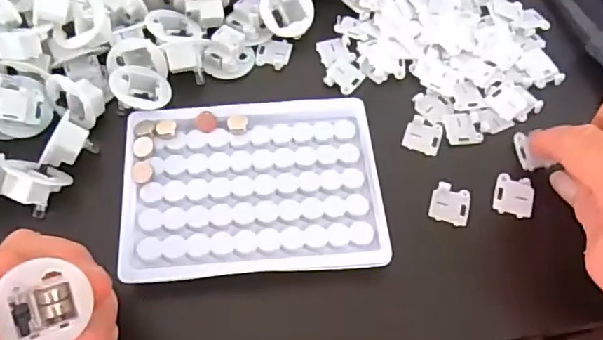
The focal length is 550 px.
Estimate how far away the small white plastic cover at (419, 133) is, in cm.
31.3
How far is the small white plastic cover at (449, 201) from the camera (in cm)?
29.3
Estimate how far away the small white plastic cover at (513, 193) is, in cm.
29.6
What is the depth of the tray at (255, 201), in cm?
28.7
